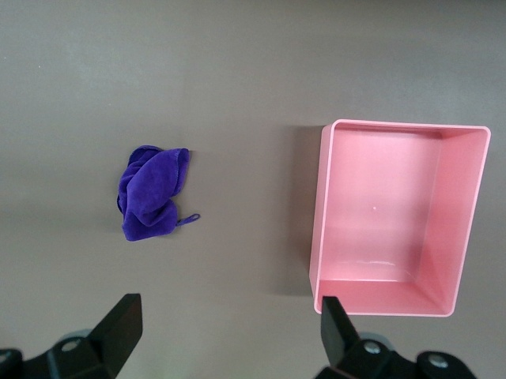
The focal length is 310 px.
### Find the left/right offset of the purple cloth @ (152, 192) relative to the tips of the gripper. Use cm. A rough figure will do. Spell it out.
sixteen centimetres left

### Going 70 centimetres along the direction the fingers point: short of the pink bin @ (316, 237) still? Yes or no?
no

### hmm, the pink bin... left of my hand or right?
right

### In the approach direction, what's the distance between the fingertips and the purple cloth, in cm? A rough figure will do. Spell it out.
thirty-five centimetres

